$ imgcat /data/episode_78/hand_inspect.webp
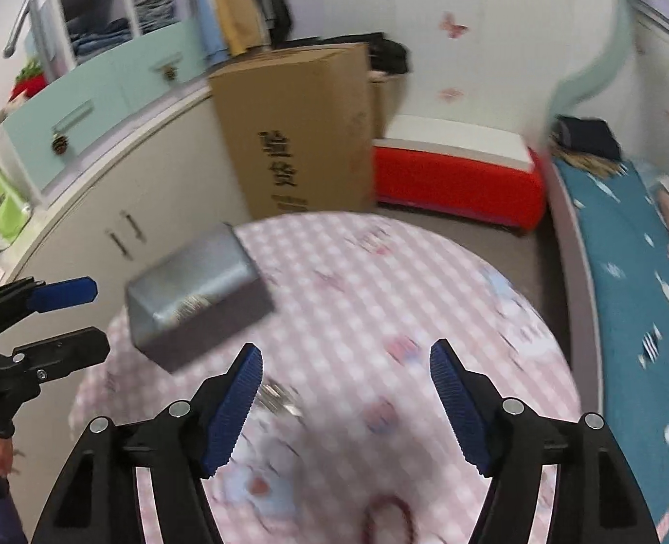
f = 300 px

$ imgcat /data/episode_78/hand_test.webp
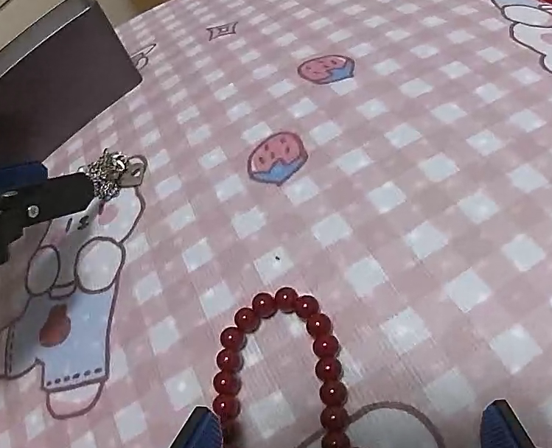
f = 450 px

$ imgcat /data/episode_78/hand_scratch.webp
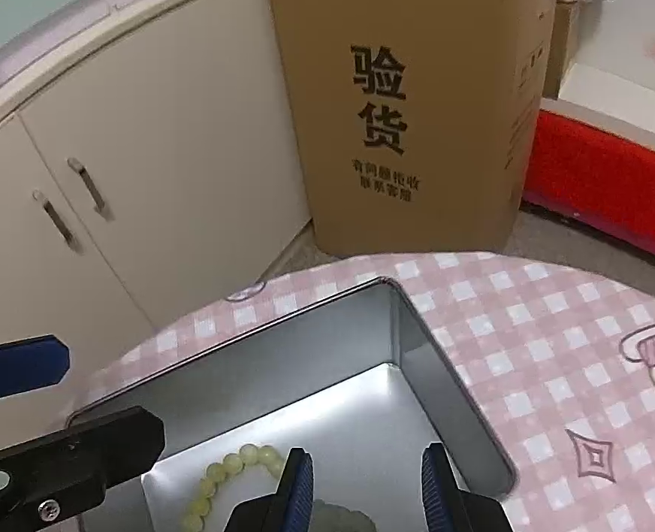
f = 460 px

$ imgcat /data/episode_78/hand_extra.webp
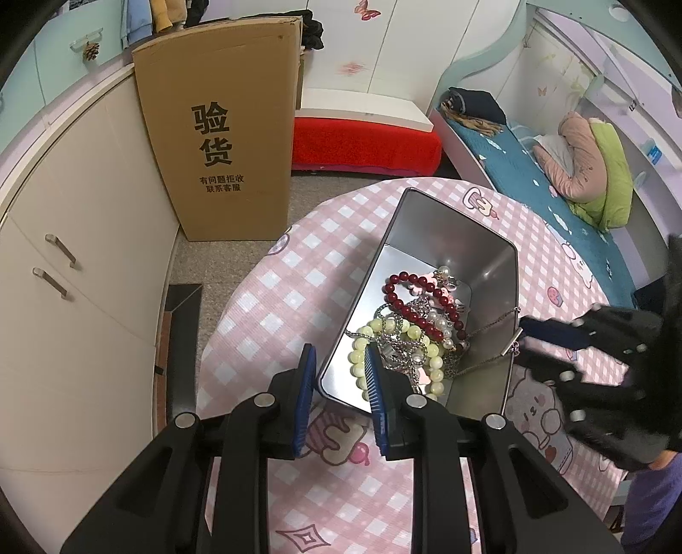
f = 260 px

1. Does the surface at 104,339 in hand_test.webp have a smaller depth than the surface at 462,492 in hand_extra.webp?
No
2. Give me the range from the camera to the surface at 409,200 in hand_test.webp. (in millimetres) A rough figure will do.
162
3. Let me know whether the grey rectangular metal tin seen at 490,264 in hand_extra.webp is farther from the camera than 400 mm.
No
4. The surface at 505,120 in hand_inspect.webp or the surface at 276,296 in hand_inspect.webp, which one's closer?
surface at 276,296 in hand_inspect.webp
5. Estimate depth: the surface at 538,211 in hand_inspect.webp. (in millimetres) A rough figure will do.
1087
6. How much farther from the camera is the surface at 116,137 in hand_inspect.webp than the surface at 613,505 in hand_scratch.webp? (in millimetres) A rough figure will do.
500
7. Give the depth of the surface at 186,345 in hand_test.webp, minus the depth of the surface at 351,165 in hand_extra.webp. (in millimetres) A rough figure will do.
-1052
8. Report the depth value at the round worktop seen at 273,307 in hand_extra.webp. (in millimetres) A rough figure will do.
183
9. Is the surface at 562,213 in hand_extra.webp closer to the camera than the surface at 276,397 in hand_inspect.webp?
No
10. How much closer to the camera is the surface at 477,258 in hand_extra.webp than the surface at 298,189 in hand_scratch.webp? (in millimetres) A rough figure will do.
938
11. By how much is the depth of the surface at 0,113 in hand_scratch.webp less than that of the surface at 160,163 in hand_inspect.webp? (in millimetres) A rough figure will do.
282
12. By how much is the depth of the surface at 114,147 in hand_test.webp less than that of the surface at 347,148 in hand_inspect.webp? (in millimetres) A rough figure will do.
613
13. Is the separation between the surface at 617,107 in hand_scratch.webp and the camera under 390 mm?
No
